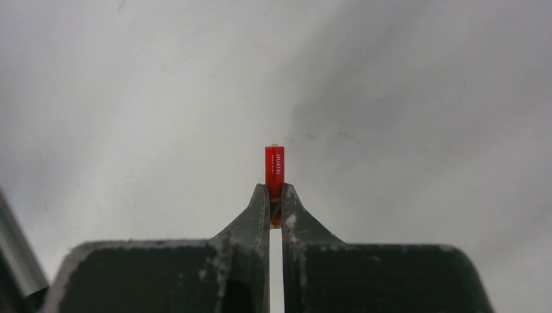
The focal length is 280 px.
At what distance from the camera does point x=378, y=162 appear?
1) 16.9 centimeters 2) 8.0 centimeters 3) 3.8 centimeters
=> 1)
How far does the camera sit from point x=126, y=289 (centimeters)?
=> 3.1 centimeters.
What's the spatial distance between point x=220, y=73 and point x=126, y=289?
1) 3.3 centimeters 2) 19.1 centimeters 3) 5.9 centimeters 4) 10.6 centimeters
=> 2)
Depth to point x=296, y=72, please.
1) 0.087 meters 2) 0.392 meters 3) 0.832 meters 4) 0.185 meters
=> 4)
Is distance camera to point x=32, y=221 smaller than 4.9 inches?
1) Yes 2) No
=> 2)
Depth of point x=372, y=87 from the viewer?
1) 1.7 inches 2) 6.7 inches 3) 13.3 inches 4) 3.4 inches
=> 2)
